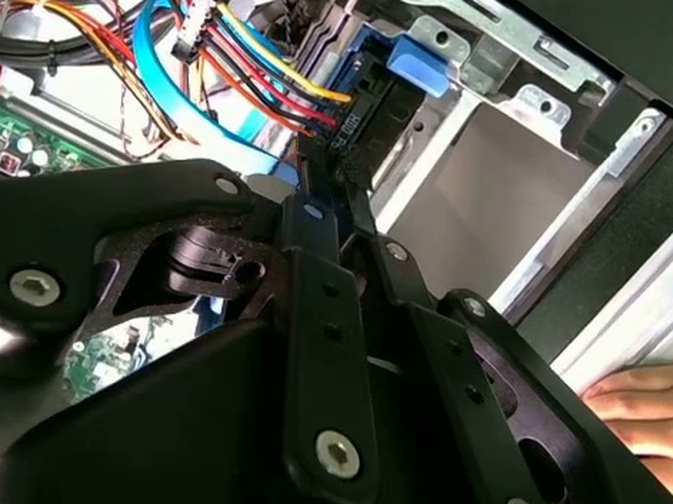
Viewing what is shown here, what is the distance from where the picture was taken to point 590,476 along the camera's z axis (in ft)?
0.301

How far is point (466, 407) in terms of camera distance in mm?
84

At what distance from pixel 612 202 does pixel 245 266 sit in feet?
0.348

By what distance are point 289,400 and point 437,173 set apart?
0.256 metres

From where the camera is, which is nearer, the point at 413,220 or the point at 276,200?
the point at 276,200

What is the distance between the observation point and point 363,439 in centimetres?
7.0

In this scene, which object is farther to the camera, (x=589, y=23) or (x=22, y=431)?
(x=589, y=23)

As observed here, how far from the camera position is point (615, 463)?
0.308ft

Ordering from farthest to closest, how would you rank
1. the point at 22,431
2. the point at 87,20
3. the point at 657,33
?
the point at 87,20, the point at 657,33, the point at 22,431

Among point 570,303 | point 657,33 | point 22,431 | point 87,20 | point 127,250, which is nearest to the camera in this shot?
point 22,431

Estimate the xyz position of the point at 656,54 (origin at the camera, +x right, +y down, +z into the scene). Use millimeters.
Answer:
(77, -48, 140)

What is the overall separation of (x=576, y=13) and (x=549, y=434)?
0.096 meters

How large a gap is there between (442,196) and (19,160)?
0.729ft

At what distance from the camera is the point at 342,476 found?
64 millimetres

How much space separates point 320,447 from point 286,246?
0.049 meters

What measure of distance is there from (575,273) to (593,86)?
0.052 m

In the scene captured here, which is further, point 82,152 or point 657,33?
point 82,152

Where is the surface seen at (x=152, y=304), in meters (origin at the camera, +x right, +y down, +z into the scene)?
(-0.036, 0.010, 0.109)

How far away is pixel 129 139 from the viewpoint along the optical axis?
29.8 centimetres

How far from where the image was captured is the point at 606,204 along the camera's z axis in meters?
0.162

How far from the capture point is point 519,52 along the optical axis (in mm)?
142

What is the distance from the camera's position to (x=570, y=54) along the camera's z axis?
14.3 centimetres

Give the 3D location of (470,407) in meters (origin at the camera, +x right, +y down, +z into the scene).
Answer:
(0.019, 0.022, 0.085)
